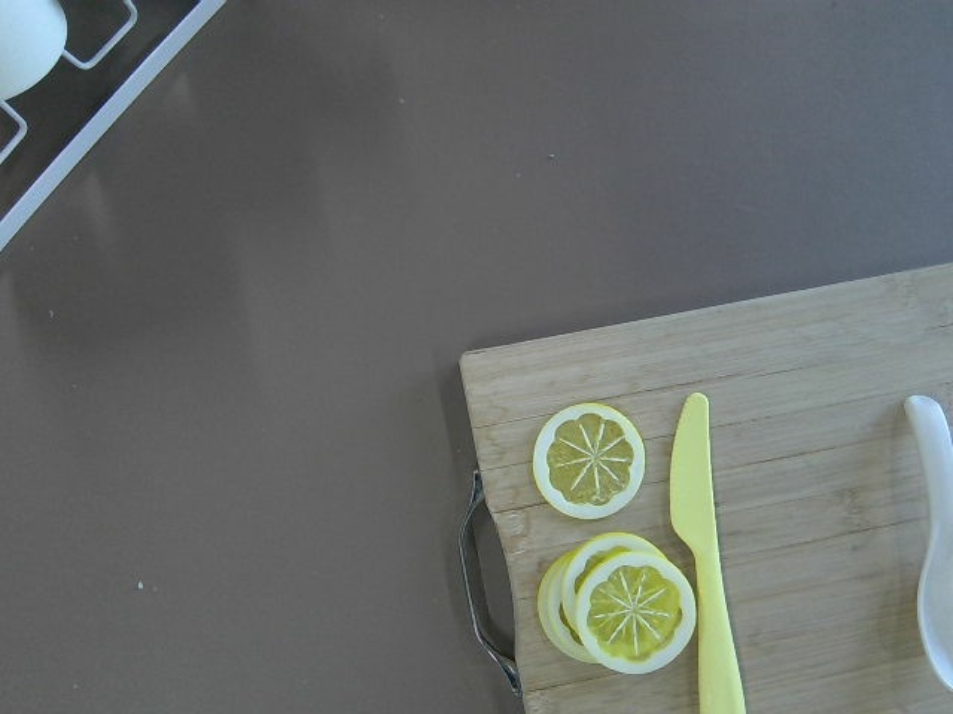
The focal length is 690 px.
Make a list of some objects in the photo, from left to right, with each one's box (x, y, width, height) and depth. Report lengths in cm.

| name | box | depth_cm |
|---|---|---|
| white cup | [0, 0, 67, 101] | 29.9 |
| metal dish rack | [0, 0, 225, 250] | 37.7 |
| wooden cutting board | [460, 265, 493, 449] | 36.5 |
| lemon slice | [533, 403, 112, 116] | 35.7 |
| lemon slice | [538, 552, 58, 111] | 34.4 |
| lemon slice | [561, 533, 103, 95] | 34.4 |
| lemon slice | [575, 552, 120, 122] | 33.8 |
| yellow plastic knife | [670, 393, 75, 321] | 35.8 |

